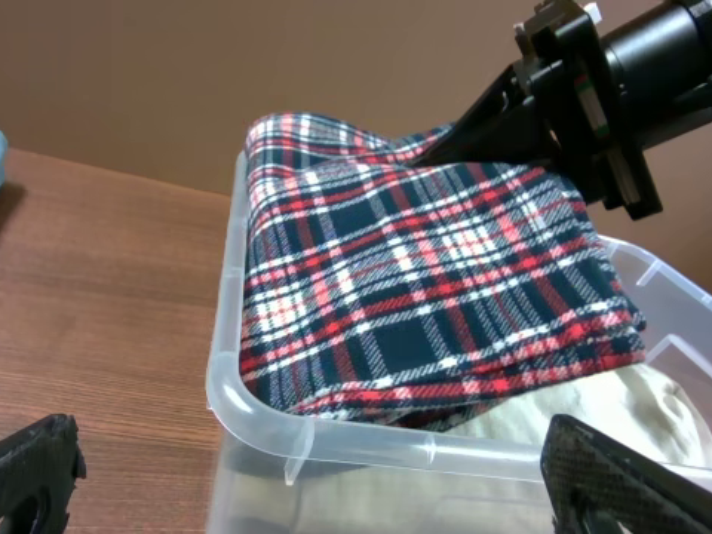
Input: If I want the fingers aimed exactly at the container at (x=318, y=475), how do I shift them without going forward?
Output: right: 0 cm, down: 7 cm
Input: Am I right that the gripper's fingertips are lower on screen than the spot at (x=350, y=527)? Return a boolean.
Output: false
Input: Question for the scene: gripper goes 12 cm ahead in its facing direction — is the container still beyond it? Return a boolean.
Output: false
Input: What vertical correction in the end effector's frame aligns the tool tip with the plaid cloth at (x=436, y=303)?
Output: down: 2 cm
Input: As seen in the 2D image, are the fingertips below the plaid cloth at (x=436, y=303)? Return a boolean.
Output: true
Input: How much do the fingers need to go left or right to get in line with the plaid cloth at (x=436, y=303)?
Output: right: 5 cm
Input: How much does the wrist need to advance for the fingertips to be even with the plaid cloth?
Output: about 9 cm
